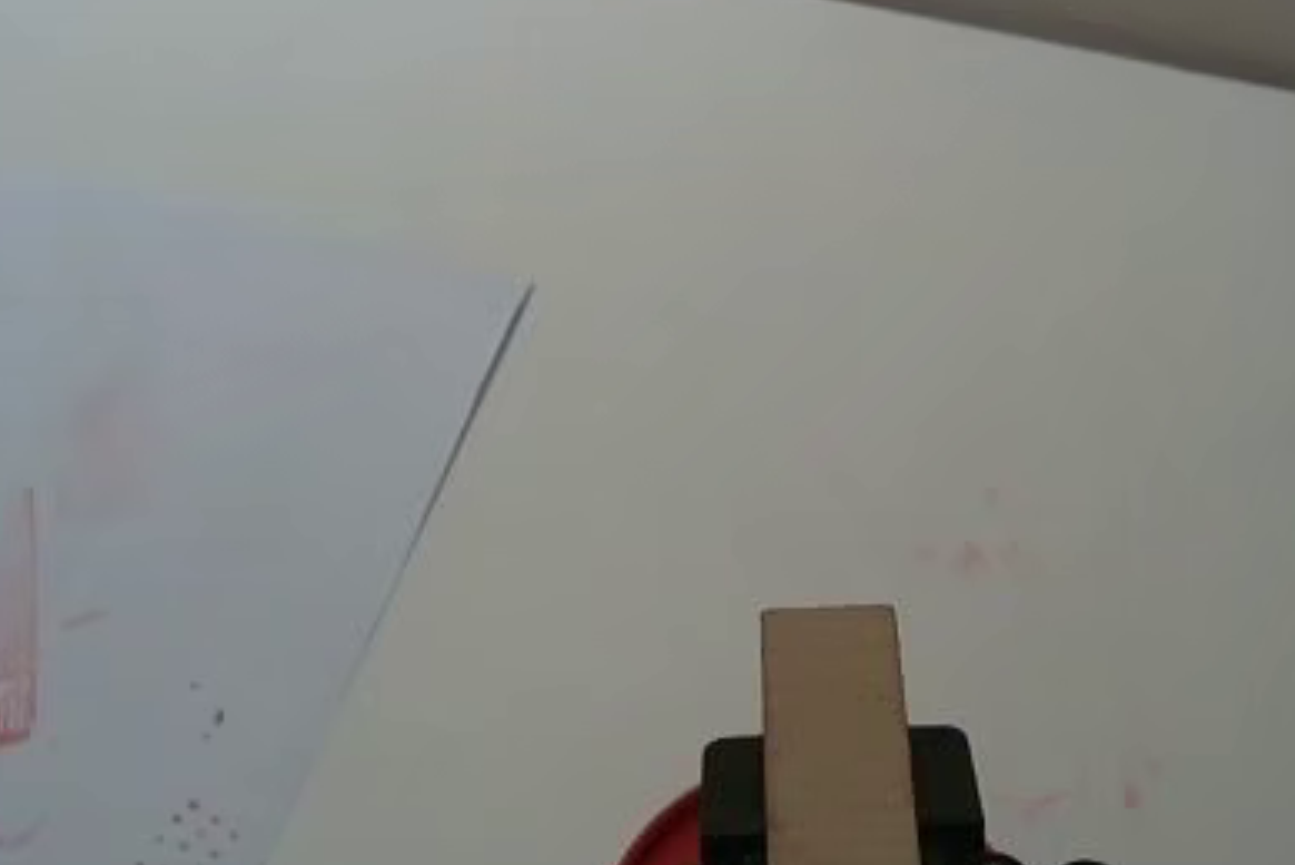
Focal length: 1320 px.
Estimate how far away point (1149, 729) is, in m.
0.23
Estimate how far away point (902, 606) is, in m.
0.24
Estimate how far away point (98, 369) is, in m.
0.25
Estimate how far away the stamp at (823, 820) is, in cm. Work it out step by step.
True size ≈ 1.7 cm
Opposite edges: (766, 822), (916, 817)
Size in pixels = sqrt((916 - 766)^2 + (822 - 817)^2) = 150 px
Distance = focal length * true size / size in pixels = 1320 * 1.7 / 150 = 15.0 cm
